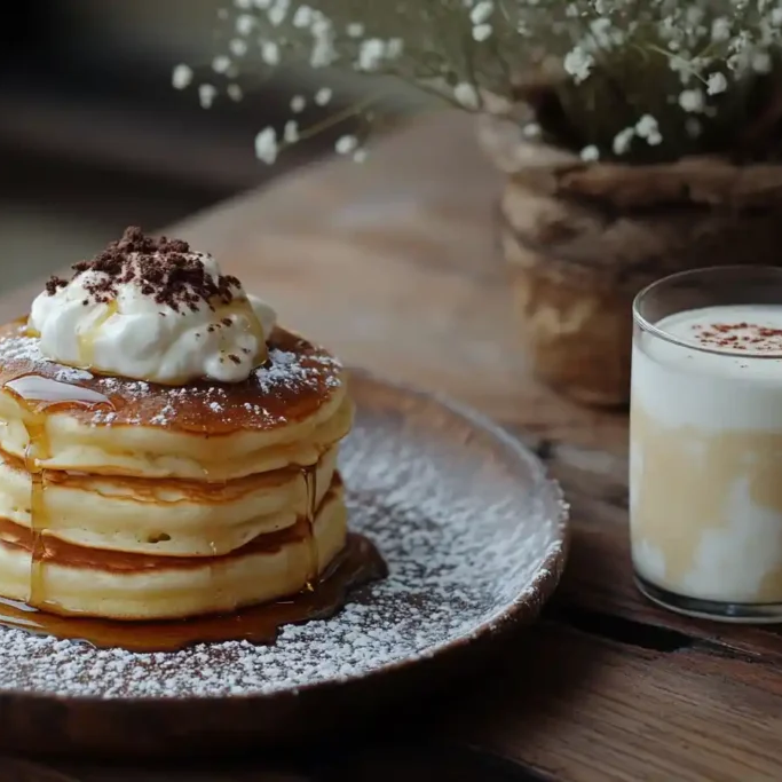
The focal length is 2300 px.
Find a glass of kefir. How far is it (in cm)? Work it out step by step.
Pixel: (750, 442)
Edges: (743, 618), (753, 266)
Span in the image = sqrt((753 - 743)^2 + (618 - 266)^2) = 352 px
Real span ≈ 9.7 cm
Distance from the camera = focal length * real span / span in the image = 2300 * 9.7 / 352 = 63.4 cm
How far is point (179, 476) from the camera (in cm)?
62.2
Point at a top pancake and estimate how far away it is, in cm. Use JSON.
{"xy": [148, 409], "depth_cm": 61.7}
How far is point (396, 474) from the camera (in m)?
0.72
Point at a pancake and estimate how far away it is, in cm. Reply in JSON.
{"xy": [129, 571], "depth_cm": 62.3}
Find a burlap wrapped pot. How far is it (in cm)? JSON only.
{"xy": [660, 232], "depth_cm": 74.7}
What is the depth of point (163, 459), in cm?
62.1
